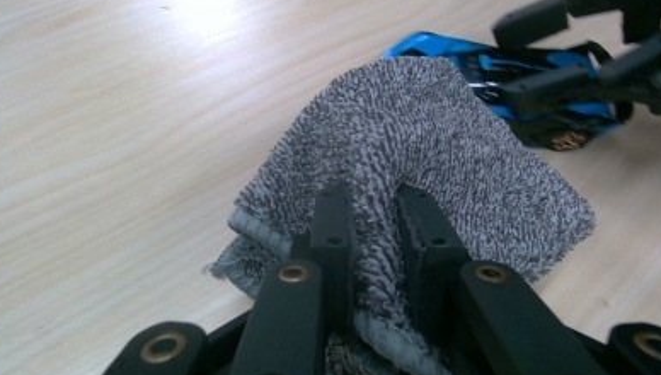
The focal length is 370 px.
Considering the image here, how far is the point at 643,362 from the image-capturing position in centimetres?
5.2

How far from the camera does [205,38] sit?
0.253 metres

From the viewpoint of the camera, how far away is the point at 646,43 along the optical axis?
0.179 m

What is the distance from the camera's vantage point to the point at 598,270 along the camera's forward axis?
0.193m

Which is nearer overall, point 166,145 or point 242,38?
point 166,145

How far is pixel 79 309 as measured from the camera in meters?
0.164

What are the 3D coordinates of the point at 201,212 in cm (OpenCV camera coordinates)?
(-6.6, 1.3, 19.2)

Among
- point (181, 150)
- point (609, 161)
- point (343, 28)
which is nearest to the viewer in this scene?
point (181, 150)

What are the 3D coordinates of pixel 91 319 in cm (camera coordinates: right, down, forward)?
(-10.5, 5.8, 16.2)

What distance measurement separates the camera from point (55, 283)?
168mm

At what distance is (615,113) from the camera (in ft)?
0.682

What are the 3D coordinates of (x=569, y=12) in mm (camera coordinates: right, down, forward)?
(142, -104, 217)

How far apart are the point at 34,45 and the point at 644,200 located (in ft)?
1.276

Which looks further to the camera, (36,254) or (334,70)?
(334,70)

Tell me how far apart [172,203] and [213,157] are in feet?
0.111

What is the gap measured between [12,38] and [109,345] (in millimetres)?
209

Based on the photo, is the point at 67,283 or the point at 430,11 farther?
the point at 430,11

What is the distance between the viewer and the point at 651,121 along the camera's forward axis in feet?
0.824

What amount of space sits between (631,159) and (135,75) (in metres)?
0.319

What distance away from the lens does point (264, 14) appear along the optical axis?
0.889 ft

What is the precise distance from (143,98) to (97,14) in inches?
3.34

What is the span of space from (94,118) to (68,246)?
7.8 centimetres

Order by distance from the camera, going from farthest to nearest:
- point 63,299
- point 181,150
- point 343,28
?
point 343,28
point 181,150
point 63,299
